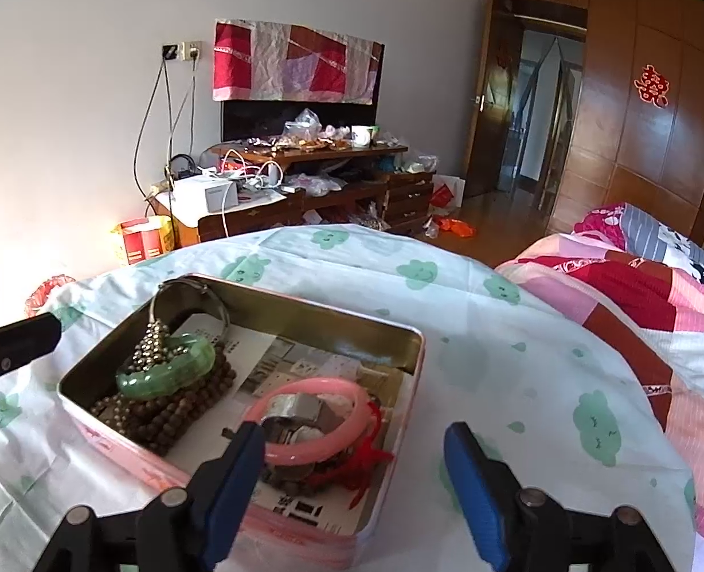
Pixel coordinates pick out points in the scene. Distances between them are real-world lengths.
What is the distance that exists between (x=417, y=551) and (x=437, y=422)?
0.091 metres

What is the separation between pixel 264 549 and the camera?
134 mm

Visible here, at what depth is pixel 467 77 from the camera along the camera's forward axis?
2474mm

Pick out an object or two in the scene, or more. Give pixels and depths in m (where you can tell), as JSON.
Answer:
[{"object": "pink bangle", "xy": [313, 426]}, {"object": "cloud-print sheet", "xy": [477, 348], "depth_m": 0.284}]

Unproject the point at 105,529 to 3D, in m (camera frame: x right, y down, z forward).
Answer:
(-0.059, 0.054, 0.052)

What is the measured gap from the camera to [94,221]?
1143mm

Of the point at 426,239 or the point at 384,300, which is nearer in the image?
the point at 384,300

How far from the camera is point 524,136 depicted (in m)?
3.900

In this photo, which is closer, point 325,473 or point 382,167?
point 325,473

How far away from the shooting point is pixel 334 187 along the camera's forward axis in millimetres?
1453

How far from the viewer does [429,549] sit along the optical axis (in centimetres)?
13.9

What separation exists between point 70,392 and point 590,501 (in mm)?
341

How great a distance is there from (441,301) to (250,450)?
10.84 inches

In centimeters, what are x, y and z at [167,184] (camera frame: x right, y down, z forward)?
(-75.7, -44.8, 128.1)

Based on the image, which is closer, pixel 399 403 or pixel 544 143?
pixel 399 403

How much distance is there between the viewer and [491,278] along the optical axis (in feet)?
1.268

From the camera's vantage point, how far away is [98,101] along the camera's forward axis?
3.094 feet

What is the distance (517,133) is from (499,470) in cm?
448.6
